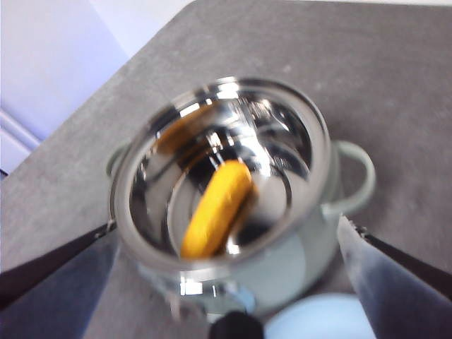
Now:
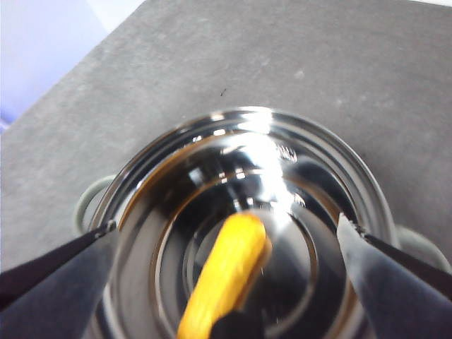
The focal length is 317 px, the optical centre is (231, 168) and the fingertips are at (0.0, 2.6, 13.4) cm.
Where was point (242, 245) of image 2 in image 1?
[229, 180]
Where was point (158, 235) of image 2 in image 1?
[172, 184]
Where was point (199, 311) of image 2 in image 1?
[198, 226]
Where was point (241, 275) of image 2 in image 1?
[230, 202]
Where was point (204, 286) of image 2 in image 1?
[202, 210]
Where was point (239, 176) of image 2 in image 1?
[231, 143]
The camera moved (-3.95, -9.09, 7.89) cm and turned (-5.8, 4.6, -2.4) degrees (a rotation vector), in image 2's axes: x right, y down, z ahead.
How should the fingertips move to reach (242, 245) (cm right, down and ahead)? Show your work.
Match in image 1: (229, 180)
Lens distortion: small
Without the rotation = (229, 180) rotated by (5.8, -4.6, 2.4) degrees = (204, 147)
Parallax in y = 147 - 245 = -98 px
Pixels from centre = 147 - 168 = -21 px
Depth = (focal length * move down - pixels from centre * move ahead) / parallax = (317 * (-9.09) - (-21) * 7.89) / (-98) = (-2881.53 - (-165.69)) / (-98) = -2715.84 / (-98) = 27.7 cm
Right of the camera = (x - centre x) * depth / focal length = (242 - 231) * 27.7 / 317 = 1.0 cm
Down from the camera = (y - centre y) * depth / focal length = (245 - 168) * 27.7 / 317 = 6.7 cm
Offset = (right, down, depth) - fingertips = (1.0, 6.7, 27.7) - (0.0, 2.6, 13.4) = (1.0, 4.1, 14.3) cm
Is that point where the fingertips would close? no
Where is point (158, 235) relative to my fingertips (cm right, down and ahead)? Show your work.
Match in image 1: (172, 184)
Lens distortion: small
Without the rotation = (172, 184) rotated by (5.8, -4.6, 2.4) degrees = (145, 149)
Parallax in y = 149 - 235 = -86 px
Pixels from centre = 149 - 168 = -19 px
Depth = (focal length * move down - pixels from centre * move ahead) / parallax = (317 * (-9.09) - (-19) * 7.89) / (-86) = (-2881.53 - (-149.91)) / (-86) = -2731.62 / (-86) = 31.8 cm
Right of the camera = (x - centre x) * depth / focal length = (158 - 231) * 31.8 / 317 = -7.3 cm
Down from the camera = (y - centre y) * depth / focal length = (235 - 168) * 31.8 / 317 = 6.7 cm
Offset = (right, down, depth) - fingertips = (-7.3, 6.7, 31.8) - (0.0, 2.6, 13.4) = (-7.3, 4.1, 18.4) cm
Is that point where the fingertips would close? no
